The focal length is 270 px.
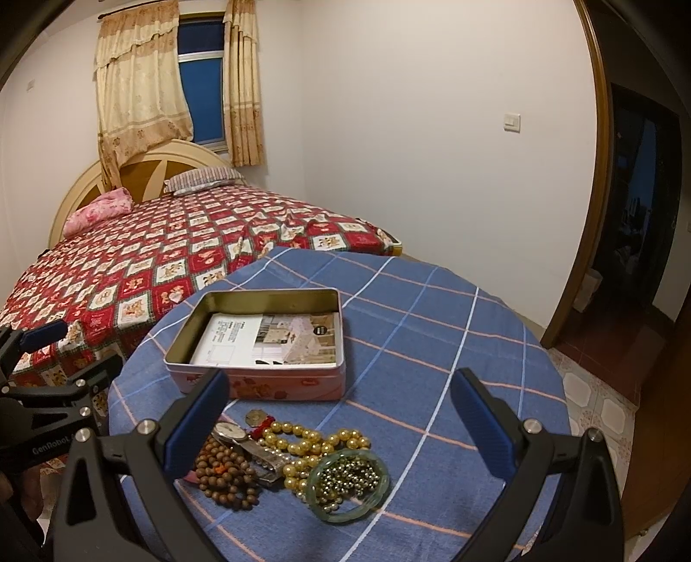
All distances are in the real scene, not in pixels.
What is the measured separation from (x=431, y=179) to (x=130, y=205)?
1969mm

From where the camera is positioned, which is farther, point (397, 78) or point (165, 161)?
point (165, 161)

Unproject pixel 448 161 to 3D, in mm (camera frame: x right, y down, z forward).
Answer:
(601, -717, 1200)

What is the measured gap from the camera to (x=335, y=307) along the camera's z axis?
1.225 feet

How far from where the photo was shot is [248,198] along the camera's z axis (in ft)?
3.908

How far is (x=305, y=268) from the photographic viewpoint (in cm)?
48.5

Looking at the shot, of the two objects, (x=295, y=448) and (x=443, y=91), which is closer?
(x=295, y=448)

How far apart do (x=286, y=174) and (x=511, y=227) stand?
2067 millimetres

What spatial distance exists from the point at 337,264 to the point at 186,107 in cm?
223.8

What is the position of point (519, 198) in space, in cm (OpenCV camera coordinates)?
(85.1, -45.1, 96.0)

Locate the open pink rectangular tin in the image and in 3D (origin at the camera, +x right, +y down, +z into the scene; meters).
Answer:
(259, 342), at (-0.101, 0.061, 0.332)

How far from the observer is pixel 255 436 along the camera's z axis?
0.209 m

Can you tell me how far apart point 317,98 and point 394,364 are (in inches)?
93.55

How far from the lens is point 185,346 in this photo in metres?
0.287

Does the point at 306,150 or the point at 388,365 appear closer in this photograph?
the point at 388,365

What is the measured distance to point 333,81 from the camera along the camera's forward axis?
5.266 ft

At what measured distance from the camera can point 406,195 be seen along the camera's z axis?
1.533 meters

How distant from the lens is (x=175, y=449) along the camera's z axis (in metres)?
0.058
